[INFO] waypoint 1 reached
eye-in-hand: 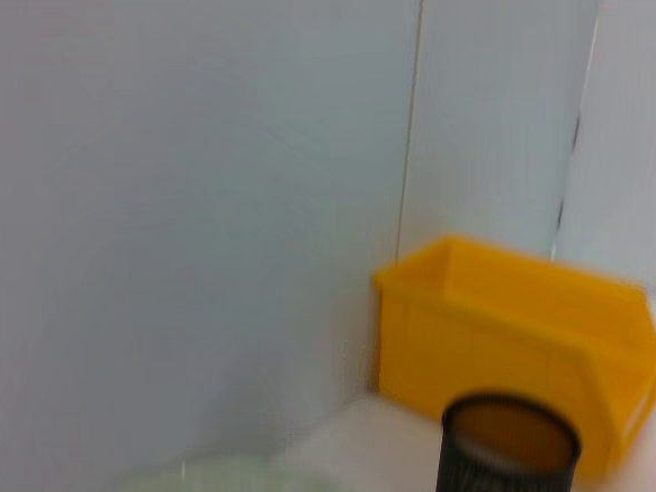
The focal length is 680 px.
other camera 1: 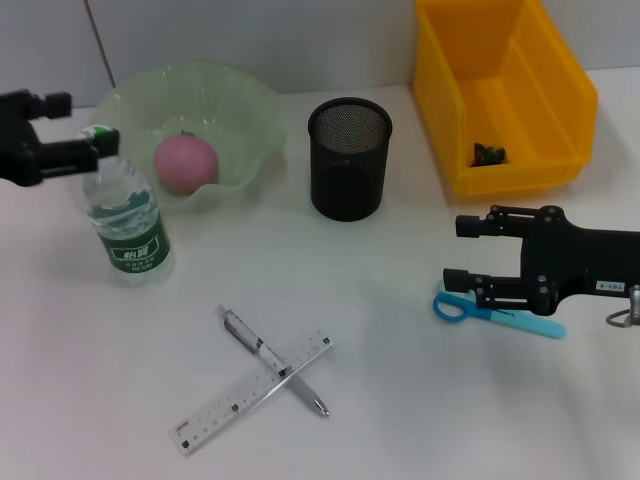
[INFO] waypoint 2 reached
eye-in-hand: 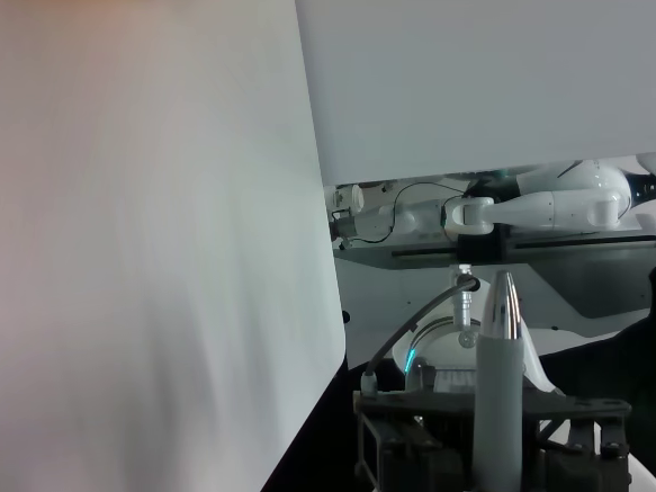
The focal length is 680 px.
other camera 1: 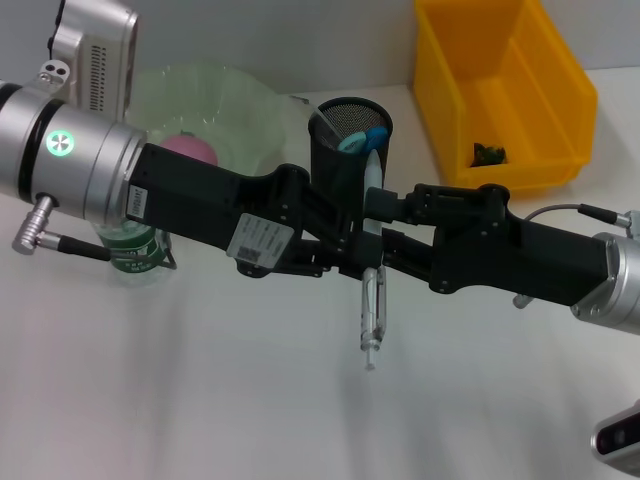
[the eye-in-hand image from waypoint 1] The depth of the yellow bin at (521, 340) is 49.3 centimeters.
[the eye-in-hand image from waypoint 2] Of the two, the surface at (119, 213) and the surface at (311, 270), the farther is the surface at (311, 270).
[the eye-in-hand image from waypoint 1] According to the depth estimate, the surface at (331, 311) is 55.9 centimeters from the camera.
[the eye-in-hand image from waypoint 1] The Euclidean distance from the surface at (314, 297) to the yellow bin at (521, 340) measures 15.7 centimeters.
